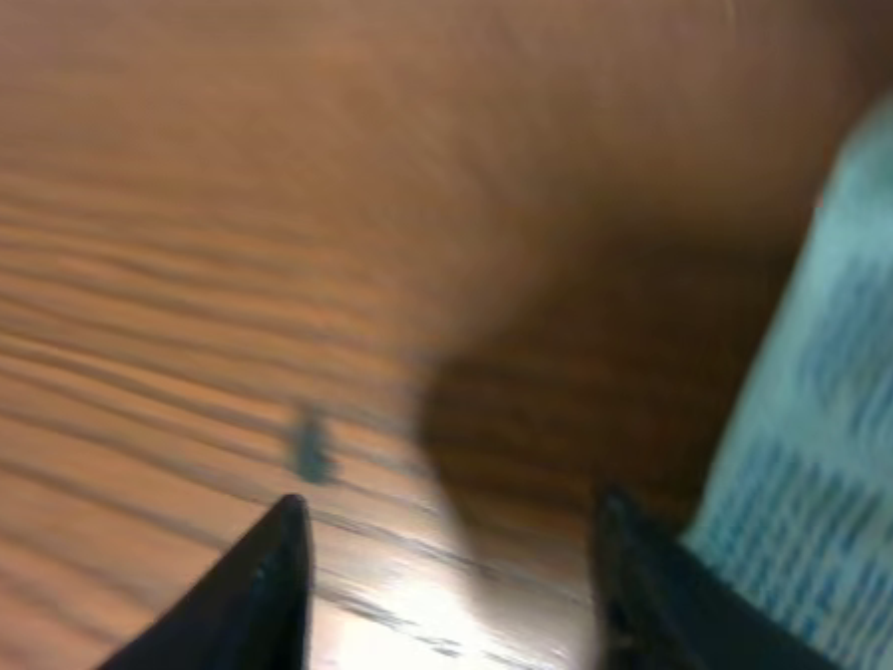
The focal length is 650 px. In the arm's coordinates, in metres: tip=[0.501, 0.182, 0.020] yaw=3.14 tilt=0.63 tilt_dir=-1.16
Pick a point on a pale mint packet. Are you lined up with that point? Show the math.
Pale mint packet: pixel (886, 527)
Going straight down, the gripper lands at: (474, 516)
Offset right in the picture ≈ 0.065 m
Offset up in the picture ≈ 0.002 m
Picture right, in the arm's axes = (cos(yaw), sin(yaw)) = (cos(3.14), sin(3.14)) = (-1.000, 0.002)
Picture up, in the arm's axes = (-sin(yaw), cos(yaw)) = (-0.002, -1.000)
Move = offset right * picture right + offset up * picture up = 0.065 * (-1.000, 0.002) + 0.002 * (-0.002, -1.000) = (-0.065, -0.002) m
Goal = tip + move = (0.501, 0.182) + (-0.065, -0.002) = (0.436, 0.180) m
Length of the move = sqrt((-0.065)^2 + (-0.002)^2) = 0.065 m
Lined up (within 0.02 m)? 0.065 >= 0.02, so no
